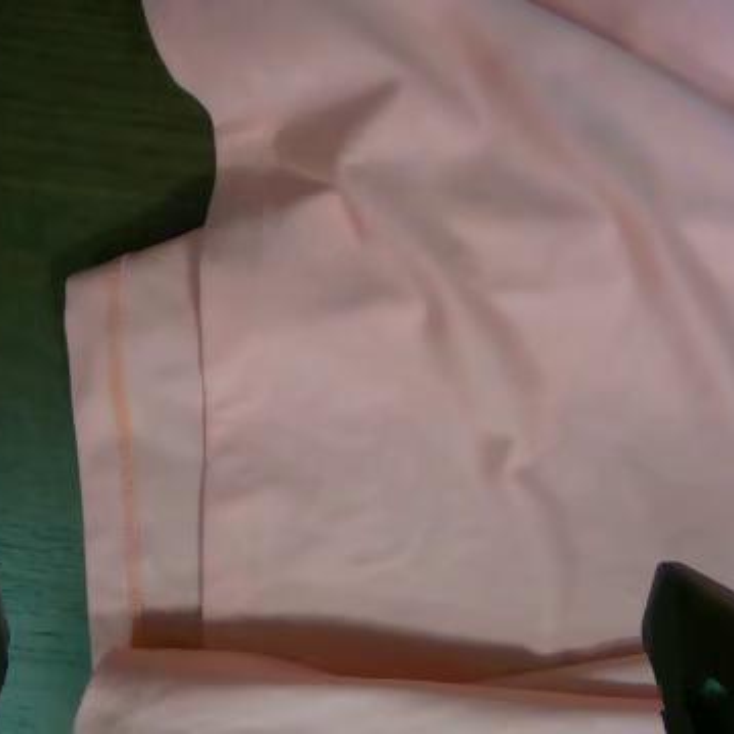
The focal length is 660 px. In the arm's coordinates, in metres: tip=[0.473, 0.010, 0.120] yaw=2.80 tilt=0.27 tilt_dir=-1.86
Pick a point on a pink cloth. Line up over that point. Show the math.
Pink cloth: at (547, 345)
Where the gripper would land: (333, 397)
Error right in the picture ≈ 0.071 m
Error up in the picture ≈ 0.019 m
Picture right, in the arm's axes = (cos(yaw), sin(yaw)) = (cos(2.80), sin(2.80)) = (-0.942, 0.335)
Picture up, in the arm's axes = (-sin(yaw), cos(yaw)) = (-0.335, -0.942)
Move = error right × picture right + error up × picture up = 0.071 × (-0.942, 0.335) + 0.019 × (-0.335, -0.942) = (-0.073, 0.006) m
Goal = tip + move = (0.473, 0.010) + (-0.073, 0.006) = (0.400, 0.016) m
Length of the move = √((-0.073)² + 0.006²) = 0.073 m
Lined up to begin with (within 0.02 m)? 0.073 ≥ 0.02, so no
